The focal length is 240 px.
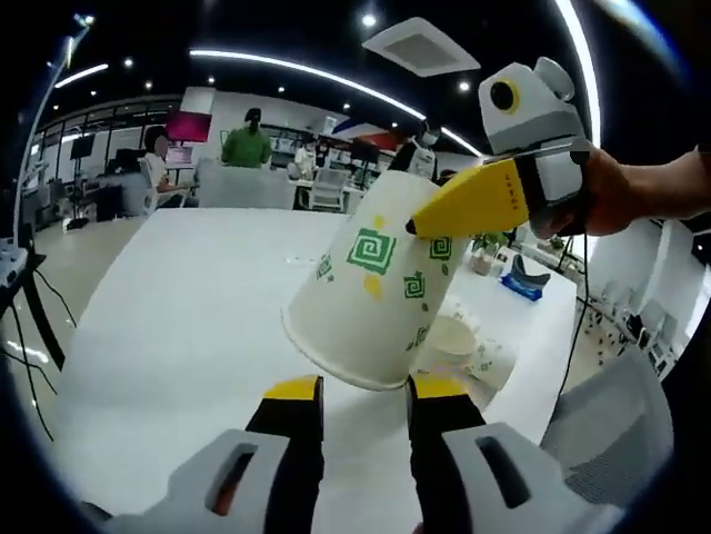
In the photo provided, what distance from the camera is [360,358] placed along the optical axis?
86mm

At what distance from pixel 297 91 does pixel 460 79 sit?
11.337ft

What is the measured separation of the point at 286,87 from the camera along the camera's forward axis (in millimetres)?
3780

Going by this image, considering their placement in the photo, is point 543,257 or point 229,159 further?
point 543,257

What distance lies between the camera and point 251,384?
22.3cm

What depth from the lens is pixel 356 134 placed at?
18.175 feet

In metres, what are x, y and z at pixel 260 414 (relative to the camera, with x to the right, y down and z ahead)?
(-0.035, 0.052, 0.066)

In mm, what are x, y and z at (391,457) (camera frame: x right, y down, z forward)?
(31, 190, 176)

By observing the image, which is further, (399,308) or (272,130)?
(272,130)

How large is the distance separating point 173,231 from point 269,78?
4.821 meters

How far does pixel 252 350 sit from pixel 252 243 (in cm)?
41.4

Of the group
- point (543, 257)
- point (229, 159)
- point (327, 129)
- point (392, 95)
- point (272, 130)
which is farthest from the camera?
point (327, 129)

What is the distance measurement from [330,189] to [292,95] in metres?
3.204

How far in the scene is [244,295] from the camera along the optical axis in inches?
14.92

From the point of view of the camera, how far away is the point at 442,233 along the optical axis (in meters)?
0.078

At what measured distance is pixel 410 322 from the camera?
0.289 ft

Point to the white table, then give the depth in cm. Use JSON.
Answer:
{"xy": [166, 289], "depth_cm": 31.4}

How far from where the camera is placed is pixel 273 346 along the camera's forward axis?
0.290m
